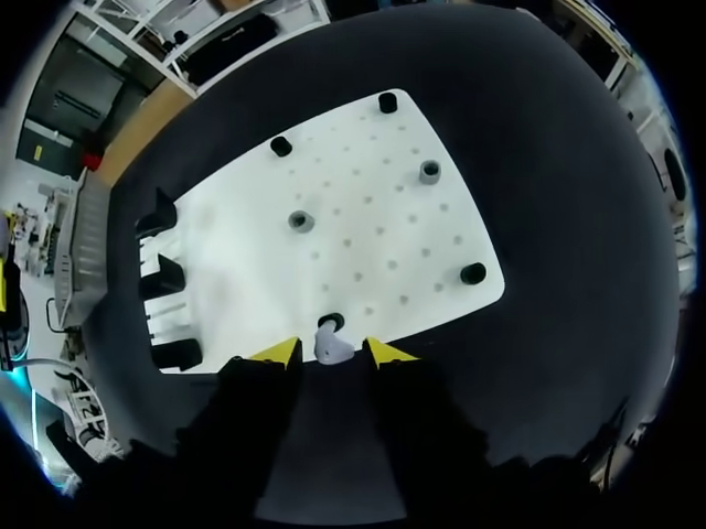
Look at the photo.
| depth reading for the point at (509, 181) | 4.6 inches. |
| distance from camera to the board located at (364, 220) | 5.2 inches. |
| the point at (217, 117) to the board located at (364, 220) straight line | 8.1 inches. |
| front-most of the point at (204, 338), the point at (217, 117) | The point at (204, 338). |
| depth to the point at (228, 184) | 6.4 inches. |
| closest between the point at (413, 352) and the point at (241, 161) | The point at (413, 352). |
